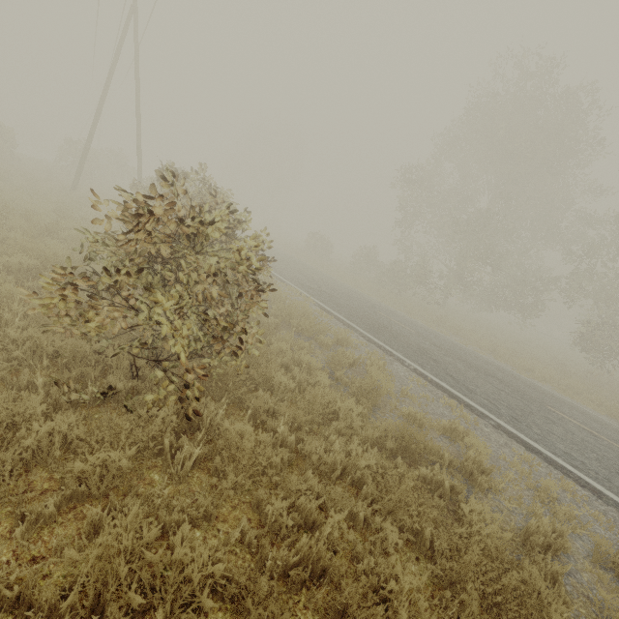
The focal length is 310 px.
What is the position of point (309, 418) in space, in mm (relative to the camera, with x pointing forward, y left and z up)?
(4703, -7, -1653)

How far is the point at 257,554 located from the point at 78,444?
2126 millimetres

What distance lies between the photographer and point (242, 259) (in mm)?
3908

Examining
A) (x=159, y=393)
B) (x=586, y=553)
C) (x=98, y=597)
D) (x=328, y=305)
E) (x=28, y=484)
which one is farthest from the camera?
(x=328, y=305)

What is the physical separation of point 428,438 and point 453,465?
78 cm

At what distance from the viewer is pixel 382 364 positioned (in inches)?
308

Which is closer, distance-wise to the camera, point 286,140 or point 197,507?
point 197,507

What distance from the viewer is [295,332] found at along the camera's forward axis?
8.97 metres

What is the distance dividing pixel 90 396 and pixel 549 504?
713cm

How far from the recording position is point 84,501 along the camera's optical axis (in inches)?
114

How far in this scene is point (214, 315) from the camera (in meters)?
4.59

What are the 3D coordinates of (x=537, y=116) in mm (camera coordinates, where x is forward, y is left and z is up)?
(20422, -15029, 12732)

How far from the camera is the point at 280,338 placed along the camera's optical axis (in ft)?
25.3

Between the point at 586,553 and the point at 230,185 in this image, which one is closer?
the point at 586,553

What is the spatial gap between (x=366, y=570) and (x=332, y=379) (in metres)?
4.05

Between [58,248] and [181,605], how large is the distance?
7.95m

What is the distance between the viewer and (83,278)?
323 centimetres

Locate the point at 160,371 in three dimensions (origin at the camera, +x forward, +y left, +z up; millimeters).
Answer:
(3877, 1872, -781)

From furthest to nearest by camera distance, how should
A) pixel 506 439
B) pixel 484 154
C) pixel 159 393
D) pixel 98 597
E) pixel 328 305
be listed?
1. pixel 484 154
2. pixel 328 305
3. pixel 506 439
4. pixel 159 393
5. pixel 98 597

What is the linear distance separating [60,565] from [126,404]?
165 cm

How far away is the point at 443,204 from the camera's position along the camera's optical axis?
1025 inches

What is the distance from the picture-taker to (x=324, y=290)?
51.4 feet
